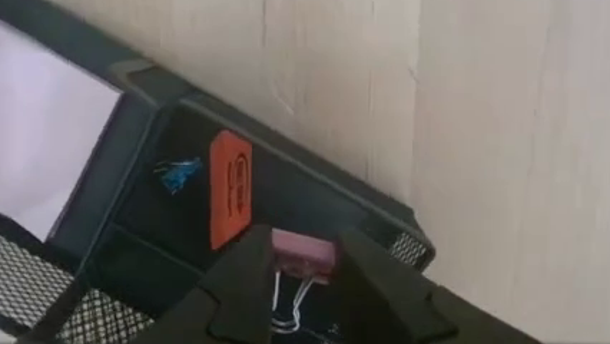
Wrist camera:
Estimate the distance between the camera and pixel (490, 252). No need to be exact. Say it as you would aloud.
Answer: twenty-one centimetres
Camera-to-pink binder clip at (304, 250) range? No need to be exact. Say it as you would aloud.
Answer: ten centimetres
Q: distance between pixel (132, 242) and pixel (234, 311)? No need to be exact. Say it as you would aloud.
Answer: sixteen centimetres
From where this photo was taken, how far away is the orange eraser at (229, 189)? No need to be exact. Say it as you would aloud.
Answer: eighteen centimetres
Compute the depth of pixel (599, 35) in camera coordinates. No need to be exact. Say it as you would aloud.
Answer: eighteen centimetres
